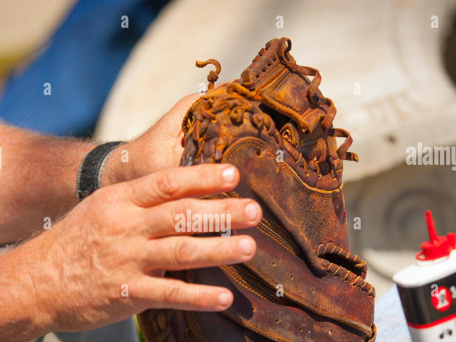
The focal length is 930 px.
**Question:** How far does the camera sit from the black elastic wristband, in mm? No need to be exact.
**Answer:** 931

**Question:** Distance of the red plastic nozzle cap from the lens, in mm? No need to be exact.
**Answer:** 655

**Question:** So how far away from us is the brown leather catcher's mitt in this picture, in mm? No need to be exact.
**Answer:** 755

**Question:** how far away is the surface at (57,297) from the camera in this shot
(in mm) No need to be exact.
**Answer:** 726

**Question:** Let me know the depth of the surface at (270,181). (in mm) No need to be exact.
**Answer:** 725

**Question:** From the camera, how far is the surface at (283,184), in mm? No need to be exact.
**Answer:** 738

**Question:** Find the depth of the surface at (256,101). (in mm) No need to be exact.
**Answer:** 729

